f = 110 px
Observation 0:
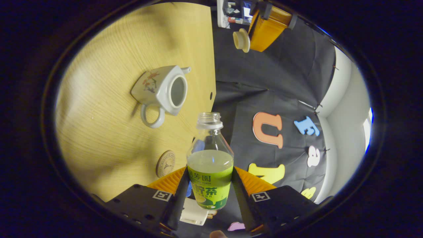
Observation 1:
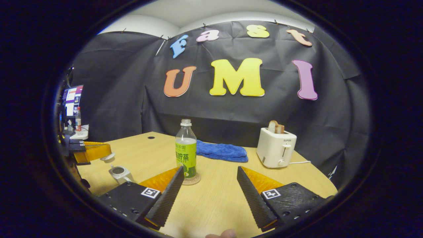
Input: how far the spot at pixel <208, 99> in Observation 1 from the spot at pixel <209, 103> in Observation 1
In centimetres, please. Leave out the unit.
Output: 3.6
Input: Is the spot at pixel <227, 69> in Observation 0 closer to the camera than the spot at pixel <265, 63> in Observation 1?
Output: No.
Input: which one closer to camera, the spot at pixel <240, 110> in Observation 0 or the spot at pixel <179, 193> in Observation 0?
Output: spot at pixel <179, 193> in Observation 0
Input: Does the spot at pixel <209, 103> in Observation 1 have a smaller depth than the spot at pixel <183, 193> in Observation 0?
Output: No.
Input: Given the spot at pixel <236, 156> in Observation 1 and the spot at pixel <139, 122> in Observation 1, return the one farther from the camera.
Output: spot at pixel <139, 122> in Observation 1
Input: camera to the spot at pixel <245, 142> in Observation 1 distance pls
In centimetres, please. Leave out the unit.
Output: 64.1
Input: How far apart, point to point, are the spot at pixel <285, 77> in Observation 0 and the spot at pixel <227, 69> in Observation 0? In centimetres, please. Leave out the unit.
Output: 62.0
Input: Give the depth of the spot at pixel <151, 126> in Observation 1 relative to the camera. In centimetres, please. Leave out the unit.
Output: 96.1
